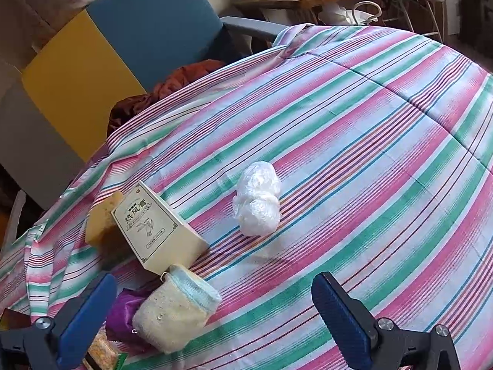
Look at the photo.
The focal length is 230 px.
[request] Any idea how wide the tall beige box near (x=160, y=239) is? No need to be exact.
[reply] roughly 5 cm
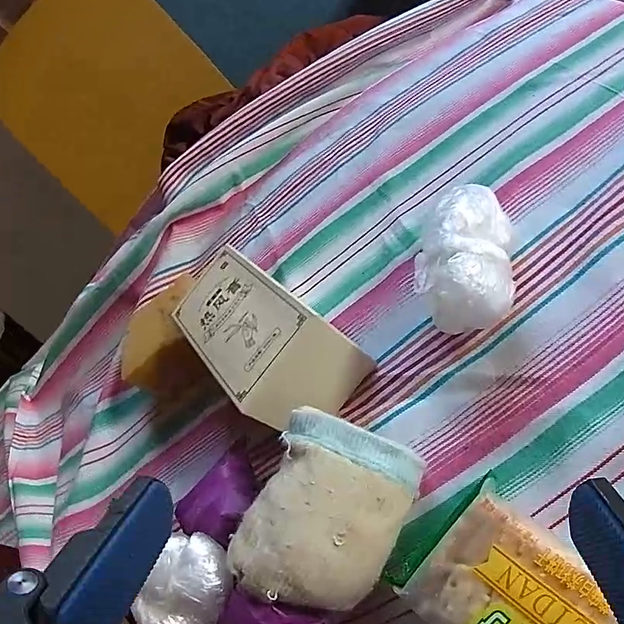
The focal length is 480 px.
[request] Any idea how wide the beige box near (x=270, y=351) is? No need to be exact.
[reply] roughly 5 cm
